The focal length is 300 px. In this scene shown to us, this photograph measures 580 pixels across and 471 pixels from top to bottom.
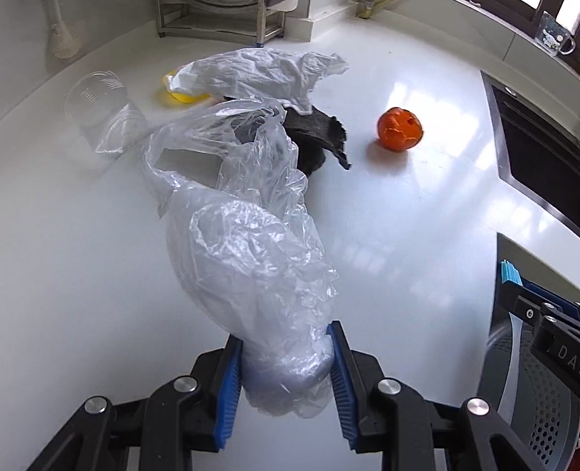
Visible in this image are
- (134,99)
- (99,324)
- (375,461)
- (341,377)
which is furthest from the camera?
(134,99)

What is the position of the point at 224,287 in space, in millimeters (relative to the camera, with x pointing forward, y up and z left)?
(94, -16, 21)

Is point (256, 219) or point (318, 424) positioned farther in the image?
point (318, 424)

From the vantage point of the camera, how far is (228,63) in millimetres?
222

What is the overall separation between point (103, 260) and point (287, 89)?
0.192 m

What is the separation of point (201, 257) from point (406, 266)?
6.56 inches

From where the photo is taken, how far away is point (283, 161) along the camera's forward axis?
0.136 meters

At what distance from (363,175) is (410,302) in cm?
12.1

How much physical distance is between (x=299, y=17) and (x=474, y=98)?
0.330 m

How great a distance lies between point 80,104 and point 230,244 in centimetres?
27.8

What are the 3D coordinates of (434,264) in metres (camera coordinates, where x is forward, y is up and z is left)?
(0.218, -0.022, -0.115)

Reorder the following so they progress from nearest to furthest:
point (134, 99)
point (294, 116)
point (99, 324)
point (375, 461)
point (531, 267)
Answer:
point (375, 461), point (99, 324), point (294, 116), point (531, 267), point (134, 99)

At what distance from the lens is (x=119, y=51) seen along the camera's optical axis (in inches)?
14.77

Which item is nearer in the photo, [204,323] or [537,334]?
[537,334]

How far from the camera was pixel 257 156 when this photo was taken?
0.133 metres

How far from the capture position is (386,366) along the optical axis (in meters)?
0.172

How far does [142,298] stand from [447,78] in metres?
0.566

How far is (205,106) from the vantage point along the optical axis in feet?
0.992

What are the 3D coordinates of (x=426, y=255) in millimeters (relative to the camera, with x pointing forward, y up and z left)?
(221, -15, -108)

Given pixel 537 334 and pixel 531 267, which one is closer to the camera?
pixel 537 334

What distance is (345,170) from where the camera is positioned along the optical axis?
0.262m

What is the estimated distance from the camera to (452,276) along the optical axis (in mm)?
213

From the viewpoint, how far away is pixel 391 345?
180 millimetres
